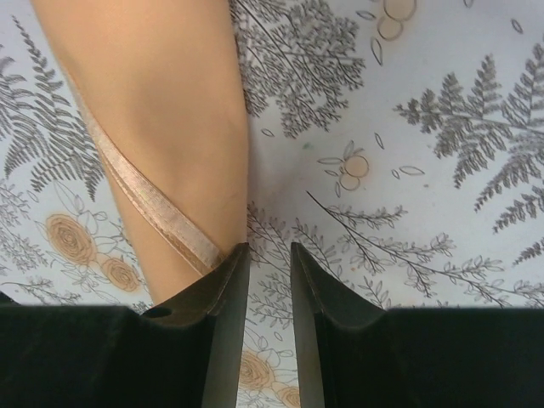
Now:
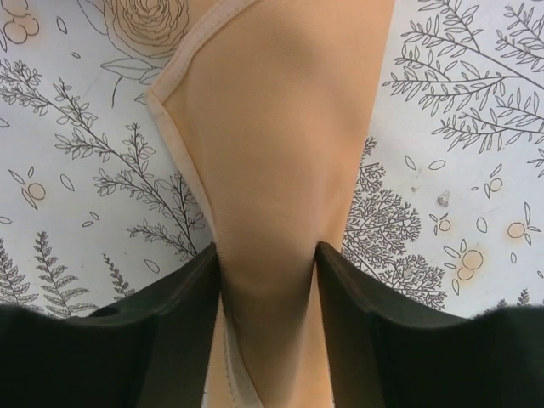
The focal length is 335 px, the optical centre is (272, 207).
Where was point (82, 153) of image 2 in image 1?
out of view
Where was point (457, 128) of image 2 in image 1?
out of view
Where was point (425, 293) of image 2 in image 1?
[334, 61]
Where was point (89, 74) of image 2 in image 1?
out of view
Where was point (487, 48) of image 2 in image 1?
out of view
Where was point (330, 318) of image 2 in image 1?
on the gripper
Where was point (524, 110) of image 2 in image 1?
out of view
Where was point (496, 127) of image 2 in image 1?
out of view
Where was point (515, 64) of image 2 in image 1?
out of view
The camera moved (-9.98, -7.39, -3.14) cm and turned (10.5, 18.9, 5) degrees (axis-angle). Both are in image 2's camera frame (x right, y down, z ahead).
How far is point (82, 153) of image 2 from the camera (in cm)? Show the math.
Same point in image 1: out of view, so can't triangulate
Depth ≈ 14.0 cm
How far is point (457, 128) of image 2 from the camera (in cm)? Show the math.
Same point in image 1: out of view, so can't triangulate
Depth ≈ 14.2 cm
